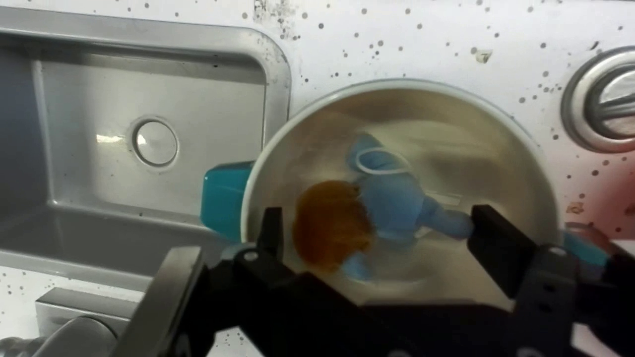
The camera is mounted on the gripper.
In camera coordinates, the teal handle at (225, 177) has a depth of six inches.
